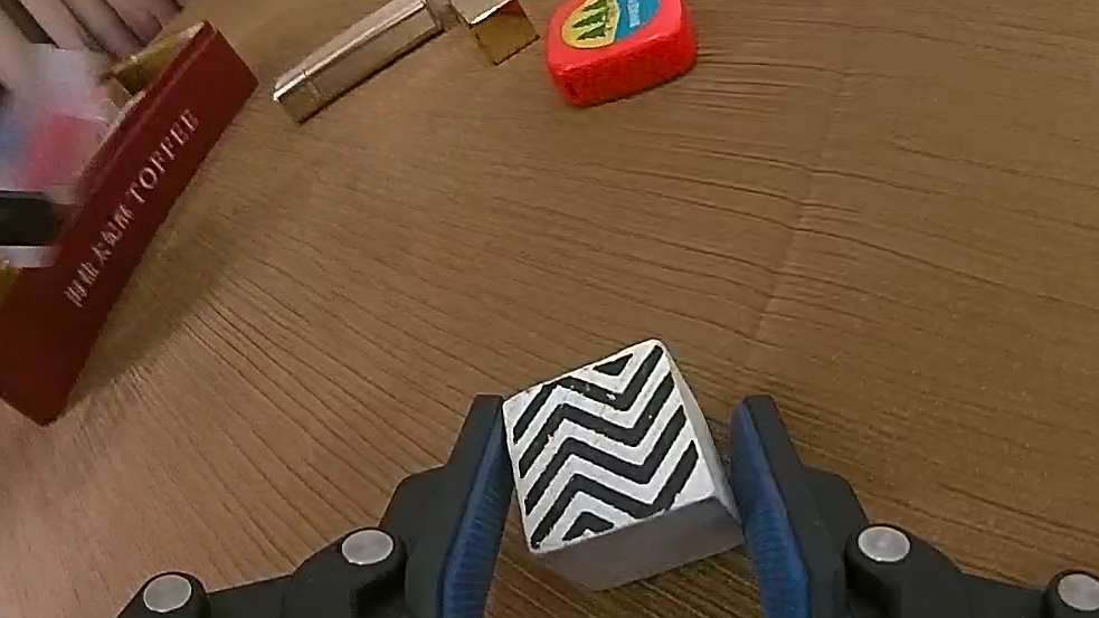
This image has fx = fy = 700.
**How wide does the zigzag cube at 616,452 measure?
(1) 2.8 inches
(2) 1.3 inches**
(2)

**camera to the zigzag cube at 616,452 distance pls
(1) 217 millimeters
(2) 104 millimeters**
(2)

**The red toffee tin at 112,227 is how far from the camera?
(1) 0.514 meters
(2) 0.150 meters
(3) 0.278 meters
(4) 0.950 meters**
(3)

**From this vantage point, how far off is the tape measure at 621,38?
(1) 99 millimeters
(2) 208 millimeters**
(2)

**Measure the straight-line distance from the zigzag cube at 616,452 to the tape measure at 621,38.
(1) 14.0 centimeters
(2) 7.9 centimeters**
(1)

